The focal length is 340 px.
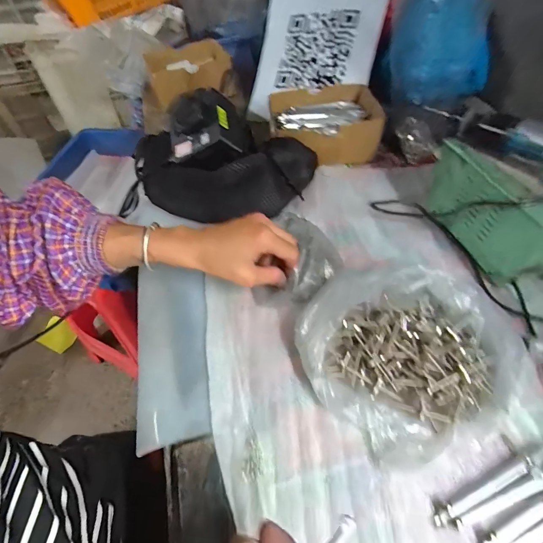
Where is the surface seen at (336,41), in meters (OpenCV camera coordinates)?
(0.111, -0.394, 0.579)

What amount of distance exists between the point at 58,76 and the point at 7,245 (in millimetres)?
973

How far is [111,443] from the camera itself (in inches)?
16.66

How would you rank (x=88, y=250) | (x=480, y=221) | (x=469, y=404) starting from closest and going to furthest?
(x=469, y=404) < (x=88, y=250) < (x=480, y=221)

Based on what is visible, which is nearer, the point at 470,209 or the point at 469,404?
the point at 469,404

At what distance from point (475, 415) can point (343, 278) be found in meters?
0.173

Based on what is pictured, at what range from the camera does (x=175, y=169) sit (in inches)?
17.77

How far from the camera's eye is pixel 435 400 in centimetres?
30.1

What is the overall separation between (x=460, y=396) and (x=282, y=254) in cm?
20.4

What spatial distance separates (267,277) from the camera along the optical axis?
1.215ft

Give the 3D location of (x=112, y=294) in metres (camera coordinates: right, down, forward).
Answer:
(-0.293, 0.043, 0.625)

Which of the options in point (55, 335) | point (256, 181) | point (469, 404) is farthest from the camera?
point (55, 335)

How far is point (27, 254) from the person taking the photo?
0.320 m

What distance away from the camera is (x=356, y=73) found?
57.9cm

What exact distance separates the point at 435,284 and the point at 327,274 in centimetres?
11.1

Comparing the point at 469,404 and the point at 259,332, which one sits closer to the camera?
the point at 469,404

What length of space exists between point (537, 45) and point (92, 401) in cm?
122.5

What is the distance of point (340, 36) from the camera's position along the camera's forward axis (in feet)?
1.894

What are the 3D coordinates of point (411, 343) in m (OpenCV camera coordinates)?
(0.131, 0.067, 0.315)

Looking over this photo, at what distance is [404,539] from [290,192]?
0.371 meters

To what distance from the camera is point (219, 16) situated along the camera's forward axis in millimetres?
1200

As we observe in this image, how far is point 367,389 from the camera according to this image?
303 mm

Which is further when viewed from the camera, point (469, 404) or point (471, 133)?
point (471, 133)
